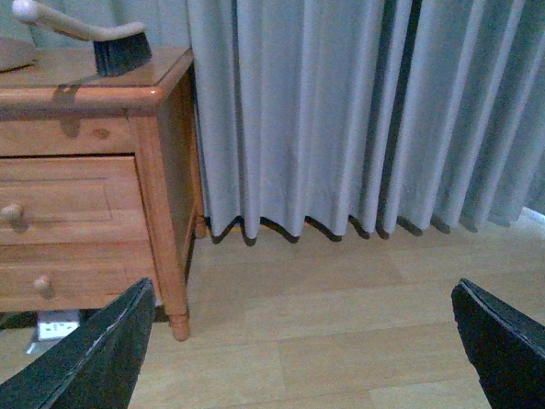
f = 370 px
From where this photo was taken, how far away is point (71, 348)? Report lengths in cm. About 7.2 cm from the camera.
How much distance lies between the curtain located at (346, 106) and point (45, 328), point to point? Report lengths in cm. Just about 74.5 cm.
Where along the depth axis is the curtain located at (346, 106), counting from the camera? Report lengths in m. 0.812 m from the camera.
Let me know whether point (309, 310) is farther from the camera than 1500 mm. no
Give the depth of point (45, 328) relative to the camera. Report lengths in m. Estimated at 0.658 m.
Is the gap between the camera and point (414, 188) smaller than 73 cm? no
